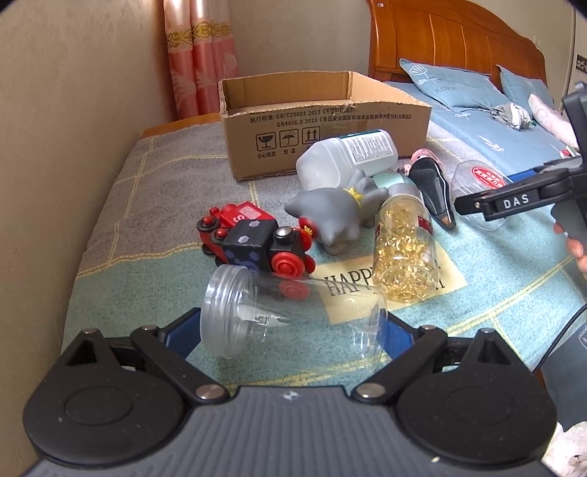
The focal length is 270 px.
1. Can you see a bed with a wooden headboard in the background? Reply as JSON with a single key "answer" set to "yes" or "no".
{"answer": "yes"}
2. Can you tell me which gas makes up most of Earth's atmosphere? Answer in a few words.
nitrogen
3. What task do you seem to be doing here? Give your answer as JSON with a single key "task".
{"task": "grasping a clear container on a cloth-covered table with assorted objects"}
4. Tell me how far it is between the point at (277, 24) and the white bottle seen at (345, 155). Give it in cm. Tell me briefly.
The distance is about 130.8 centimetres.
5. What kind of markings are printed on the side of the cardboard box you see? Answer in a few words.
black handling symbols
